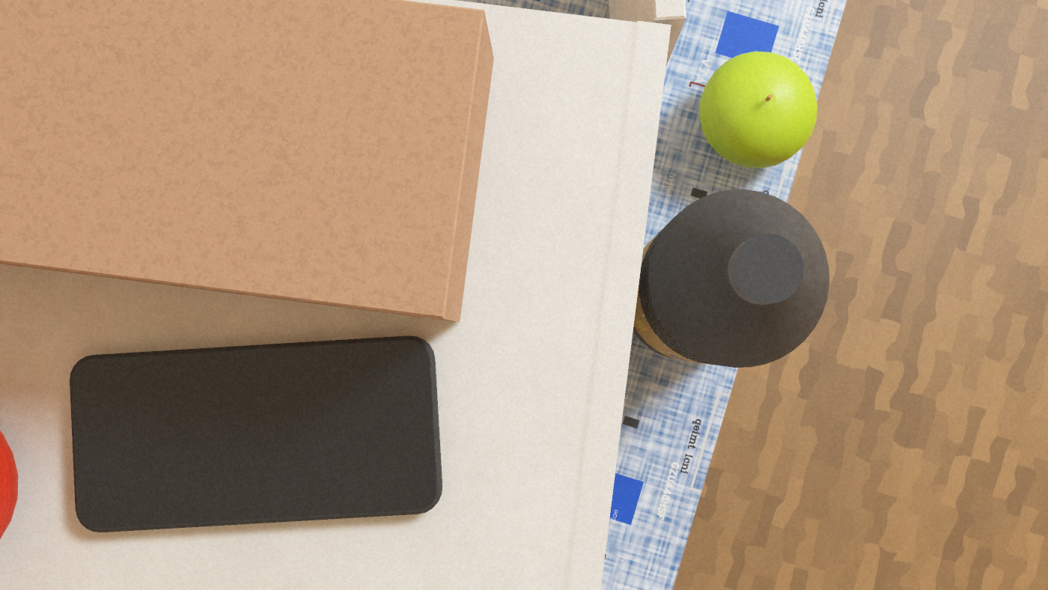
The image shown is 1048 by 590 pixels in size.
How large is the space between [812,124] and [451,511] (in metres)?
0.395

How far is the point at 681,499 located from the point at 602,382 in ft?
1.074

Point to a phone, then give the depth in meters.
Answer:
(255, 434), 0.514 meters

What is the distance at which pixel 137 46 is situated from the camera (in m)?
0.450

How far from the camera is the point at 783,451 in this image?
1.575 metres

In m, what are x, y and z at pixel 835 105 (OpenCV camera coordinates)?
(0.410, -0.250, 1.591)

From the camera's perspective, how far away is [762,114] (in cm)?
76.1

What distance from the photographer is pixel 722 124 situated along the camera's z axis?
0.773m

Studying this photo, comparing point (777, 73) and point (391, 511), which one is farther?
point (777, 73)

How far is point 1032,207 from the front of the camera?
1.580 metres

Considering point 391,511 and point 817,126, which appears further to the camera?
point 817,126

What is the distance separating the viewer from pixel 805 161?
5.214 ft

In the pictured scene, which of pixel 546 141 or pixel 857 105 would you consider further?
pixel 857 105

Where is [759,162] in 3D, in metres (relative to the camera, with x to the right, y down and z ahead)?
(0.153, -0.086, 0.783)

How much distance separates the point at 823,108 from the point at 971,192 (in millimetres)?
222

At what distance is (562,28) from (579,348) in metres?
0.139

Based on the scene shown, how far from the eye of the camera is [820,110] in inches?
62.65

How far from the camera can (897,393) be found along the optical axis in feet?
5.167
